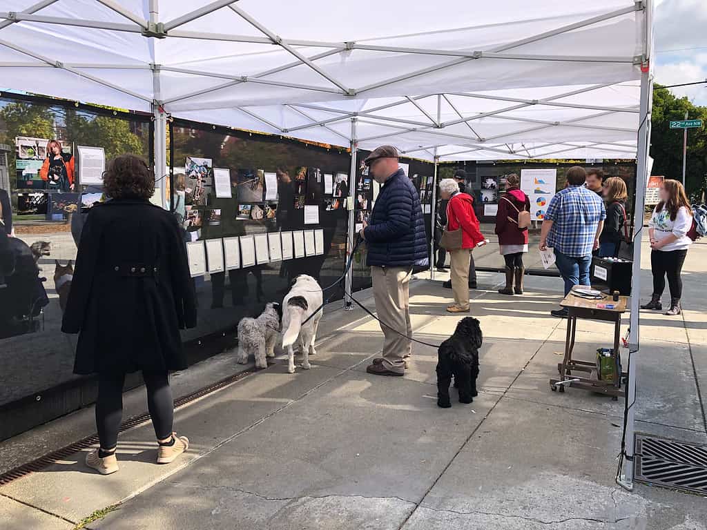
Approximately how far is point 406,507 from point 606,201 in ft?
22.9

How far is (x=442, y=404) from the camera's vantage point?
4.21 m

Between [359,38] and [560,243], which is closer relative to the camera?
[359,38]

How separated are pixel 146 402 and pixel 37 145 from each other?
212 centimetres

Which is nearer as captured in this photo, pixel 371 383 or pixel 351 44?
pixel 351 44

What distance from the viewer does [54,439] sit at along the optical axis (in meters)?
3.67

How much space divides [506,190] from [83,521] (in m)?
7.96

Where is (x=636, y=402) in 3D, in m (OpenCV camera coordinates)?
(2.31, 1.12, 4.37)

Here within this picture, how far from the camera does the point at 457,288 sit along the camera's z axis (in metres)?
7.63

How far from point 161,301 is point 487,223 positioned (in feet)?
27.9

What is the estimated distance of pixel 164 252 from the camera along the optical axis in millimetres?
3113

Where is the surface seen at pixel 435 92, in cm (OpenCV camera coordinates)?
(68, -145, 447)

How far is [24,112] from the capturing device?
366 centimetres

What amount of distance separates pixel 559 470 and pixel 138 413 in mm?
3044

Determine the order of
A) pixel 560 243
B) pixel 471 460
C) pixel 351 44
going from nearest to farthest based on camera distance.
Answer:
pixel 471 460 → pixel 351 44 → pixel 560 243

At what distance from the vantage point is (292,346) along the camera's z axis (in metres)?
5.11

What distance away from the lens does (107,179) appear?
3023 millimetres

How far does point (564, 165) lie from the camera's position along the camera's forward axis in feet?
32.8

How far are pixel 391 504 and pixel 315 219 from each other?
15.1ft

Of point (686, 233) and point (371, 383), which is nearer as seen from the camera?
point (371, 383)

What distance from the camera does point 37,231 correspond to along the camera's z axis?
150 inches

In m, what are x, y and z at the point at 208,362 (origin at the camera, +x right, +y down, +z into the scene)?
(-1.45, 0.98, 5.37)

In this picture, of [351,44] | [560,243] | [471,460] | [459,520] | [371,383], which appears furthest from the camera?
[560,243]
